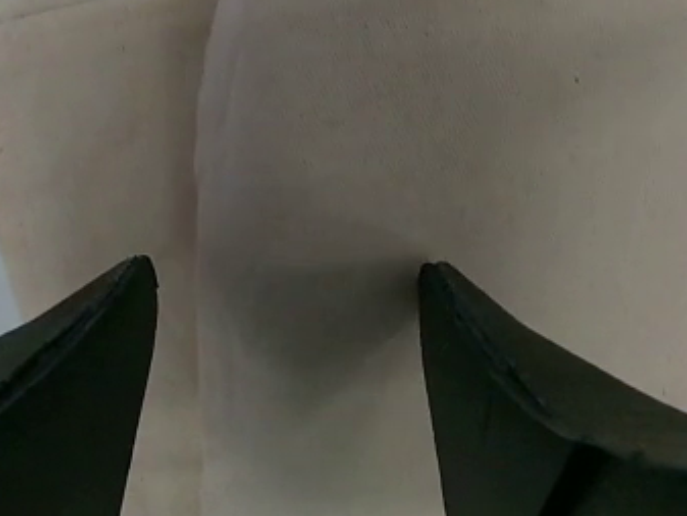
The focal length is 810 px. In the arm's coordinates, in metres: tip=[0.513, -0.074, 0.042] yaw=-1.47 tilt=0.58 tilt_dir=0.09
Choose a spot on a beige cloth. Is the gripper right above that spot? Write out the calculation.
Beige cloth: at (78, 78)
Where the gripper would land: (291, 248)
Gap right in the image: about -0.043 m
Gap up in the image: about 0.033 m
Image right, in the arm's axes = (cos(yaw), sin(yaw)) = (cos(-1.47), sin(-1.47)) = (0.101, -0.995)
Image up, in the arm's axes = (-sin(yaw), cos(yaw)) = (0.995, 0.101)
Move = gap right * image right + gap up * image up = -0.043 * (0.101, -0.995) + 0.033 * (0.995, 0.101) = (0.028, 0.046) m
New position = tip + move = (0.513, -0.074) + (0.028, 0.046) = (0.541, -0.028) m
Distance to move = sqrt(0.028^2 + 0.046^2) = 0.054 m
Lined up (within 0.02 m)? 0.054 >= 0.02, so no
